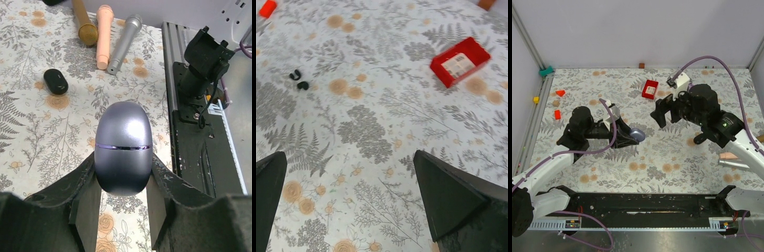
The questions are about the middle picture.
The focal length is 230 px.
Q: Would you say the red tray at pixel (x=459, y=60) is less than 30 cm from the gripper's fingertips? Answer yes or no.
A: no
